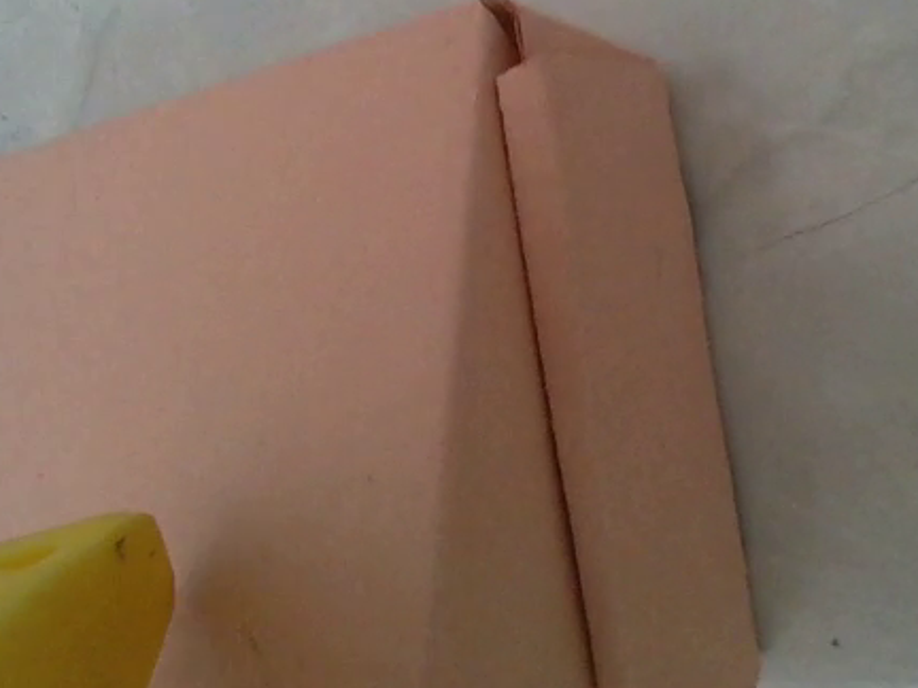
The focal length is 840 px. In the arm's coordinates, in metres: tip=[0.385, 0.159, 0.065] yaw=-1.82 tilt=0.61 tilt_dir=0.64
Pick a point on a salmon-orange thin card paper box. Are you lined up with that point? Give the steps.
Salmon-orange thin card paper box: at (347, 311)
Spot straight below the gripper: (627, 516)
Gap right in the image ≈ -0.028 m
Gap up in the image ≈ 0.027 m
Image right, in the arm's axes = (cos(yaw), sin(yaw)) = (cos(-1.82), sin(-1.82)) = (-0.247, -0.969)
Image up, in the arm's axes = (-sin(yaw), cos(yaw)) = (0.969, -0.247)
Move = gap right · image right + gap up · image up = -0.028 · (-0.247, -0.969) + 0.027 · (0.969, -0.247) = (0.033, 0.020) m
Target = tip + move = (0.385, 0.159) + (0.033, 0.020) = (0.418, 0.179) m
Length of the move = √(0.033² + 0.020²) = 0.039 m
Lined up (within 0.02 m)? 0.039 ≥ 0.02, so no
